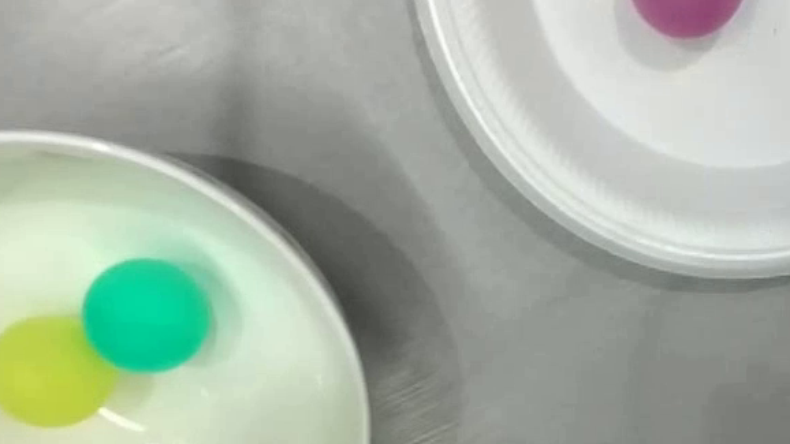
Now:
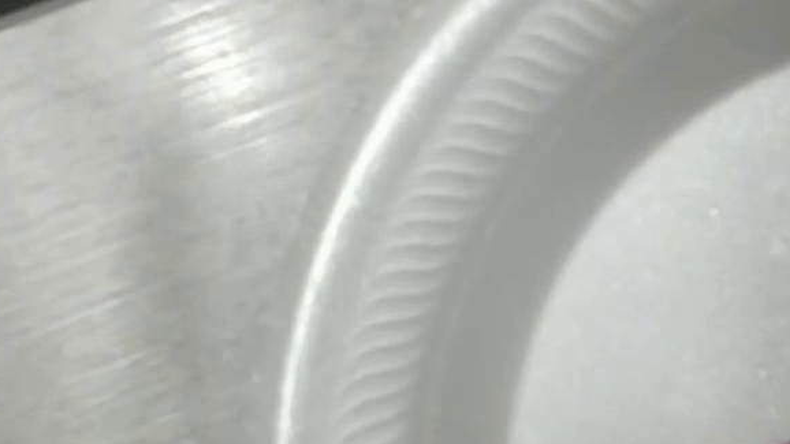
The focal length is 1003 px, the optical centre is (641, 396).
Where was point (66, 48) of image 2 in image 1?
out of view
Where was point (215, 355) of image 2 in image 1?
out of view
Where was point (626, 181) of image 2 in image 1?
out of view
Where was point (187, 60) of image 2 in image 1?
out of view
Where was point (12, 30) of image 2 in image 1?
out of view
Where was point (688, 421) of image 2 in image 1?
out of view
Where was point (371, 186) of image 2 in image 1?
out of view
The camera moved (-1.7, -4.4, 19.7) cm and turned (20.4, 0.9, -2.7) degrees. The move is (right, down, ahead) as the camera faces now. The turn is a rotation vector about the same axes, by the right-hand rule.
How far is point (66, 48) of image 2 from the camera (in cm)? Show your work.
In image 1: out of view, so can't triangulate
Depth ~ 15.5 cm
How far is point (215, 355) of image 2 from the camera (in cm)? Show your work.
In image 1: out of view, so can't triangulate
Depth ~ 16.2 cm
